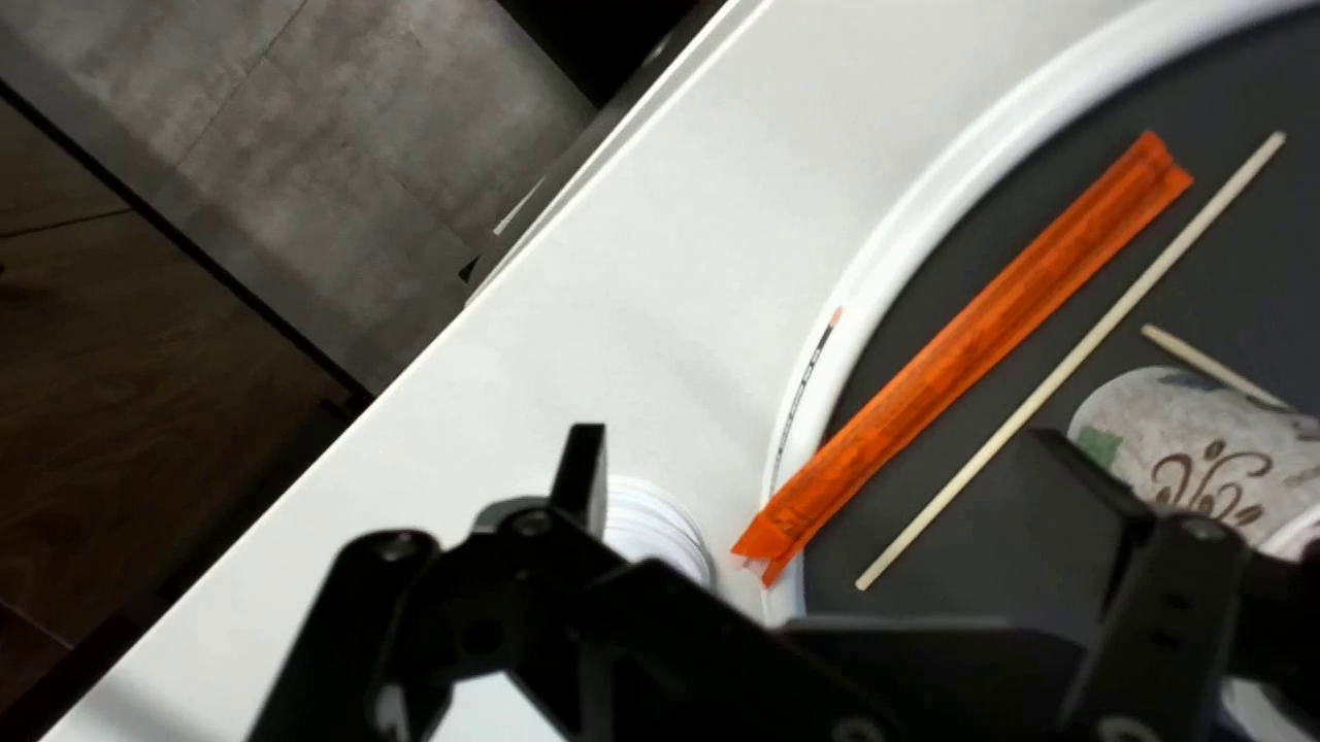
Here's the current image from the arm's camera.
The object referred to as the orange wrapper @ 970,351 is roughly 21 cm long.
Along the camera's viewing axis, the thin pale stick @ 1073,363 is 28 cm out.
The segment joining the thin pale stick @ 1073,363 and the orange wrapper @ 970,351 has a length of 4 cm.
